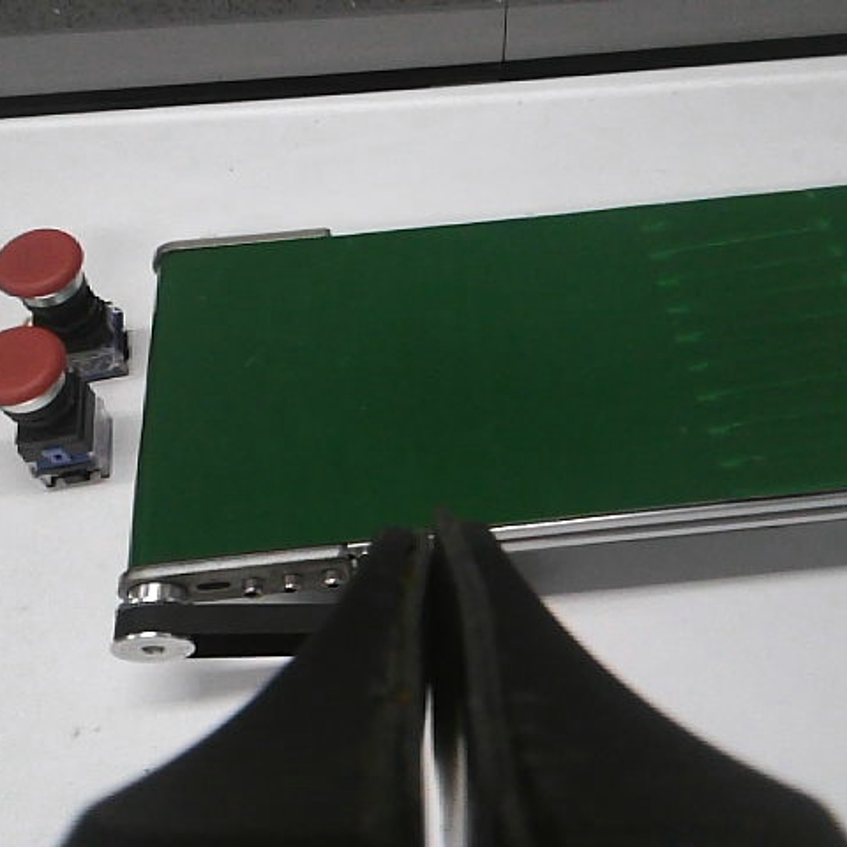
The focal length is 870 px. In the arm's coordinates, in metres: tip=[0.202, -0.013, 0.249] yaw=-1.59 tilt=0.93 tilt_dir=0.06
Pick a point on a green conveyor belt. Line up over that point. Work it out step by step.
Green conveyor belt: pixel (772, 344)
Where the gripper would land: (465, 838)
Gap right in the image ≈ 0.126 m
Gap up in the image ≈ 0.171 m
Image right, in the arm's axes = (cos(yaw), sin(yaw)) = (cos(-1.59), sin(-1.59)) = (-0.019, -1.000)
Image up, in the arm's axes = (-sin(yaw), cos(yaw)) = (1.000, -0.019)
Move = gap right × image right + gap up × image up = 0.126 × (-0.019, -1.000) + 0.171 × (1.000, -0.019) = (0.169, -0.129) m
Target = tip + move = (0.202, -0.013) + (0.169, -0.129) = (0.371, -0.142) m
Distance to move = √(0.169² + (-0.129)²) = 0.213 m
Lined up before moving (within 0.02 m)? 0.213 ≥ 0.02, so no
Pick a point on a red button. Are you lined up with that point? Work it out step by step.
Red button: pixel (39, 263)
Where the gripper would land: (465, 838)
Gap right in the image ≈ -0.179 m
Gap up in the image ≈ 0.213 m
Image right, in the arm's axes = (cos(yaw), sin(yaw)) = (cos(-1.59), sin(-1.59)) = (-0.019, -1.000)
Image up, in the arm's axes = (-sin(yaw), cos(yaw)) = (1.000, -0.019)
Move = gap right × image right + gap up × image up = -0.179 × (-0.019, -1.000) + 0.213 × (1.000, -0.019) = (0.216, 0.175) m
Target = tip + move = (0.202, -0.013) + (0.216, 0.175) = (0.418, 0.162) m
Distance to move = √(0.216² + 0.175²) = 0.278 m
Lined up (within 0.02 m)? 0.278 ≥ 0.02, so no
